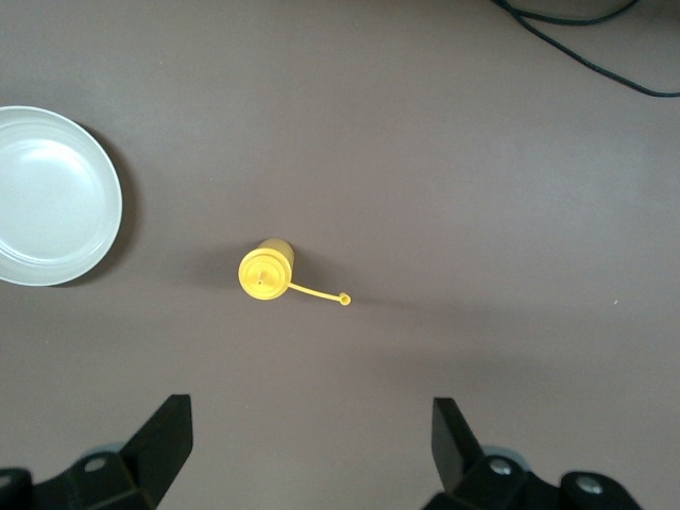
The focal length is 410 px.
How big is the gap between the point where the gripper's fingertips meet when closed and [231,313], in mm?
373

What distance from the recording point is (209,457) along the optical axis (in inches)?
21.18

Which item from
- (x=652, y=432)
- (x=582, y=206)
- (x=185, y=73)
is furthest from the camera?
(x=652, y=432)

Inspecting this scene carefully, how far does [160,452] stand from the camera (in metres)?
0.12

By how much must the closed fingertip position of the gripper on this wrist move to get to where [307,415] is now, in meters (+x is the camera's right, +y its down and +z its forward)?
(-0.035, 0.150, 0.375)

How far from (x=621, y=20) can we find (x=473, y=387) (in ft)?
1.63

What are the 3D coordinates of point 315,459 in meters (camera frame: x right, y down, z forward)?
(-0.037, 0.272, 0.549)

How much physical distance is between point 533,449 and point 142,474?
0.60 metres

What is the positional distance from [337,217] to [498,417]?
351mm

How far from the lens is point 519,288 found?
53.5 cm

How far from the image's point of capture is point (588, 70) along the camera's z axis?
504 millimetres

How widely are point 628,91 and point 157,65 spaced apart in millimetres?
573

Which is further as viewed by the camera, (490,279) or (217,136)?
(490,279)

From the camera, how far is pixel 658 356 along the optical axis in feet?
1.85

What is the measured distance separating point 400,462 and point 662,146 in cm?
54.0

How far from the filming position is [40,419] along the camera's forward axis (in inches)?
20.26

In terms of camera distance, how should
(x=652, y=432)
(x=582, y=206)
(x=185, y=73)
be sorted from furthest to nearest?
1. (x=652, y=432)
2. (x=582, y=206)
3. (x=185, y=73)

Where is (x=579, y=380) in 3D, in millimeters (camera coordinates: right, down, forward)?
(326, 171, 561)

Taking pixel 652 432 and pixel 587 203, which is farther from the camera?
pixel 652 432

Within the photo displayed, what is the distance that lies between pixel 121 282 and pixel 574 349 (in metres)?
0.59

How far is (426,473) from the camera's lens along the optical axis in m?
0.56

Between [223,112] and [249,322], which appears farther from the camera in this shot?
[249,322]

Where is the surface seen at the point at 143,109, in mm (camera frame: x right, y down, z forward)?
(-231, -170, 473)

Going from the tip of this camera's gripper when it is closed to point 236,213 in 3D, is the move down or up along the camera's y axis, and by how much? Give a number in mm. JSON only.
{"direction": "up", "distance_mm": 113}

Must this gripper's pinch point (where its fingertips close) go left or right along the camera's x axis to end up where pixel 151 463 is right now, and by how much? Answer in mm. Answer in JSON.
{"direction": "left", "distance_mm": 45}

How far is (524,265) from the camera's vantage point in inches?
20.92

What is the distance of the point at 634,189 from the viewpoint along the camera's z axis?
1.735ft
